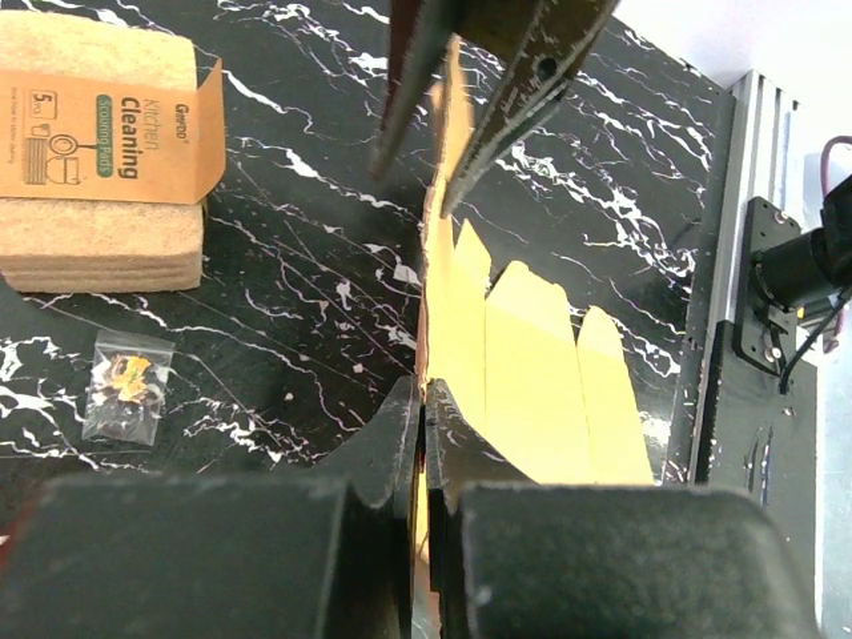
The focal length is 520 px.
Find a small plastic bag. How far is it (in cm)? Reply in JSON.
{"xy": [131, 365], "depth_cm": 29.2}
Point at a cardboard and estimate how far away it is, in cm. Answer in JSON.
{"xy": [81, 139], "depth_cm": 27.7}
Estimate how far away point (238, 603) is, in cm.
3.0
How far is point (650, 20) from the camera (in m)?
0.610
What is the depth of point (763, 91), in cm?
64.8
